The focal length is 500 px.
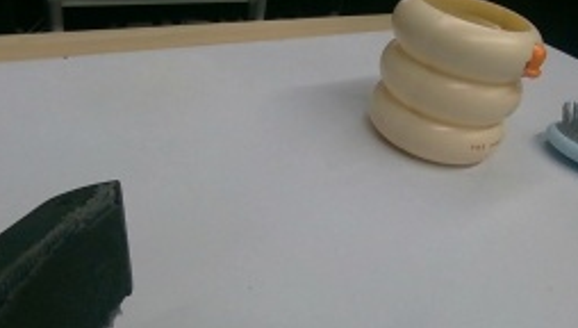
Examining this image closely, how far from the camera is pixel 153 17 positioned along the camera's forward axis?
71.39 inches

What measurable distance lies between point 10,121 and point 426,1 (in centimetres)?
28.3

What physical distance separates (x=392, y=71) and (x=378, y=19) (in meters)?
0.337

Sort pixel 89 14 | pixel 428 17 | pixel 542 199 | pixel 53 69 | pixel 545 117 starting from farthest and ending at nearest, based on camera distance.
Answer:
pixel 89 14, pixel 545 117, pixel 53 69, pixel 542 199, pixel 428 17

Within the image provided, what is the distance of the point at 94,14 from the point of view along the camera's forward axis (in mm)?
1680

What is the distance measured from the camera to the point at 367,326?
0.222m

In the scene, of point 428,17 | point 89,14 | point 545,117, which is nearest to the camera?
point 428,17

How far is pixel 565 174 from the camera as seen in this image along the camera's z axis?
1.206 feet

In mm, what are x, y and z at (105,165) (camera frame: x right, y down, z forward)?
(-102, 1, 286)

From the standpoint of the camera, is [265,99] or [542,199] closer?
[542,199]

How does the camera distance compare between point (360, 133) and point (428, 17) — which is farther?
point (360, 133)

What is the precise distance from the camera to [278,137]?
1.116 feet

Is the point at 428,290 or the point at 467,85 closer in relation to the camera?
the point at 428,290

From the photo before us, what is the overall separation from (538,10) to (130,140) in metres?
1.258

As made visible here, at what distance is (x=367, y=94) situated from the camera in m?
0.419

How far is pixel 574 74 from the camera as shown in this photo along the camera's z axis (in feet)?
1.860

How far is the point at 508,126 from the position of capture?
1.375 ft

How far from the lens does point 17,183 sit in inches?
10.38

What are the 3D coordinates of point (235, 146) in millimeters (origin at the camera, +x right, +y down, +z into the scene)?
(-34, -11, 323)

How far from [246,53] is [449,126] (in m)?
0.204

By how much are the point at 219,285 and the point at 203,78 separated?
20.6 cm

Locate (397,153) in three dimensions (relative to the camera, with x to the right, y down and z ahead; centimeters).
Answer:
(7.8, -0.7, 34.9)

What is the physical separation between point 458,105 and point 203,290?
0.639 ft
